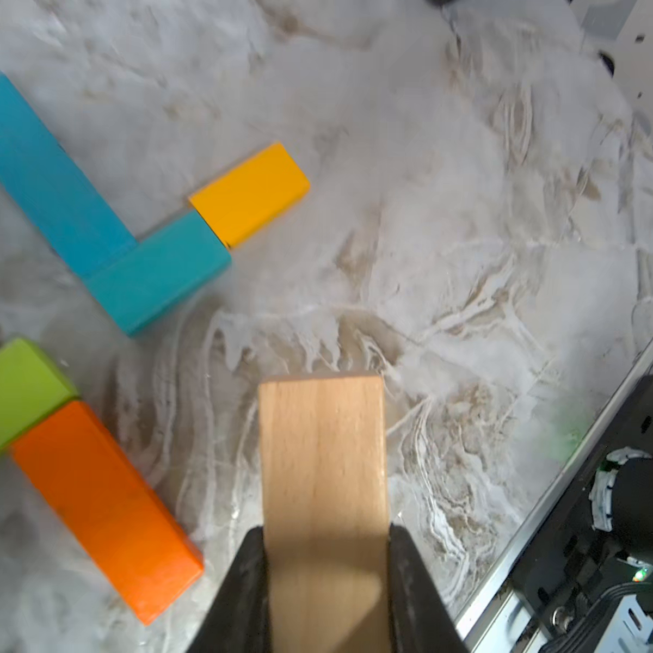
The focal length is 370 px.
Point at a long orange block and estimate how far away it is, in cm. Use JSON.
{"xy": [68, 454], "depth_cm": 15.1}
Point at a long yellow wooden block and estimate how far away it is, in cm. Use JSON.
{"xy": [246, 198], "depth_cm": 19.1}
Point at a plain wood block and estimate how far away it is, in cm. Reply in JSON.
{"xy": [322, 429], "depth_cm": 8.6}
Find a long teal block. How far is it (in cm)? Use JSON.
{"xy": [180, 257], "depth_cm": 17.6}
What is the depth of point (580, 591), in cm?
22.8
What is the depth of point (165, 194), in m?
0.193
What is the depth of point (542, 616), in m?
0.221
